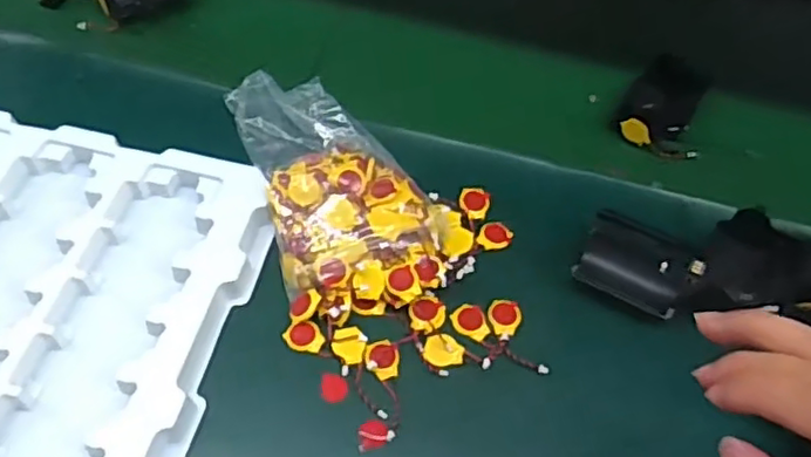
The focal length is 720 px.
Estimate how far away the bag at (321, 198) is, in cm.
47.2
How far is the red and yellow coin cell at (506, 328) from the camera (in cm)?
44.0
